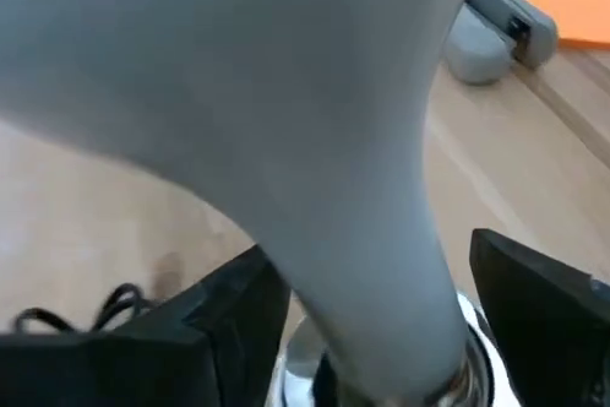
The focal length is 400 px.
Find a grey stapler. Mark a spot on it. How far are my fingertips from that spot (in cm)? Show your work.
Where the fingertips would meet: at (389, 253), depth ≈ 10.9 cm
Grey stapler: at (504, 32), depth ≈ 24.8 cm
Forward = object depth − fingertip depth = 24.8 − 10.9 = 13.9 cm
Right of the fingertips ≈ 8.6 cm
Down from the fingertips ≈ -11.4 cm
Straight-line distance = √(forward² + right² + down²) = √(13.9² + 8.6² + (-11.4)²) = 19.9 cm
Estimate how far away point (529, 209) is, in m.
0.21
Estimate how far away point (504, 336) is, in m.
0.09
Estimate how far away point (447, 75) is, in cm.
26.3
